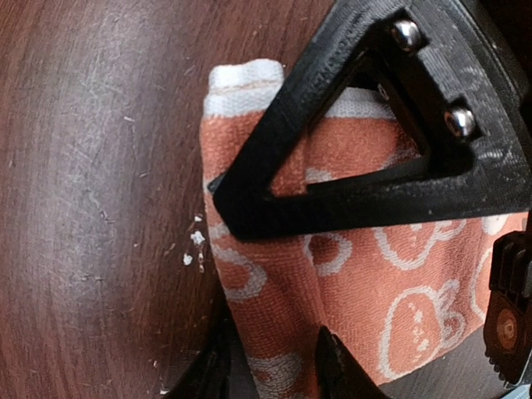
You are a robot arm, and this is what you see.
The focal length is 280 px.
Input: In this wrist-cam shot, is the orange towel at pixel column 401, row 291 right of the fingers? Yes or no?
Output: Yes.
